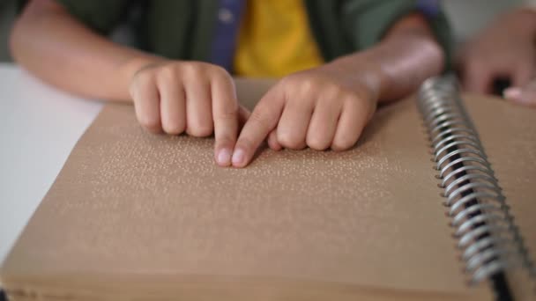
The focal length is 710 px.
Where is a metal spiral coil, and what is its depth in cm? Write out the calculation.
Position in the image: (468, 184)
Endpoints: (431, 78), (498, 272)
Size in the image = √((498 - 431)² + (272 - 78)²) = 205 px
Real size ≈ 14.3 cm
Distance from the camera = focal length · real size / size in the image = 710 · 14.3 / 205 = 49.5 cm
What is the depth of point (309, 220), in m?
0.464
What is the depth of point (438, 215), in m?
0.474
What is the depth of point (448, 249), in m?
0.448
